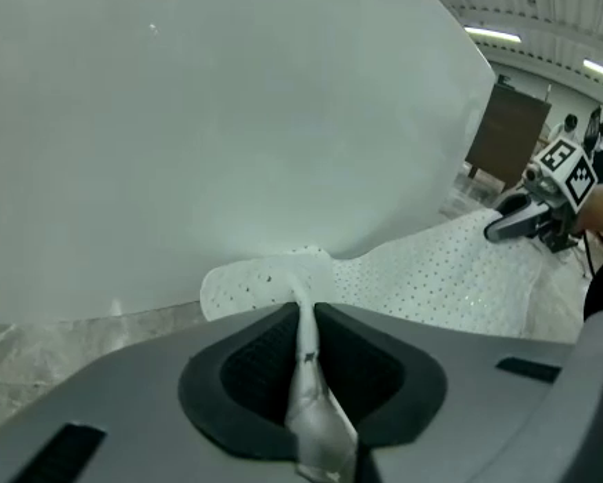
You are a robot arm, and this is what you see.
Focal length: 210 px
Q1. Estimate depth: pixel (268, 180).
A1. 10.1 in

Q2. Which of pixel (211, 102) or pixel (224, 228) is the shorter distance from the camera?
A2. pixel (211, 102)

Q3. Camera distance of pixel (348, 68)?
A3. 7.7 in

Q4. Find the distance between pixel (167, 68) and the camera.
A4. 4.8 in

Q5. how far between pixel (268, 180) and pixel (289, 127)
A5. 2.8 in

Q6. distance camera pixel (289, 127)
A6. 8.6 in

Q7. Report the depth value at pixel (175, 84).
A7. 5.3 in

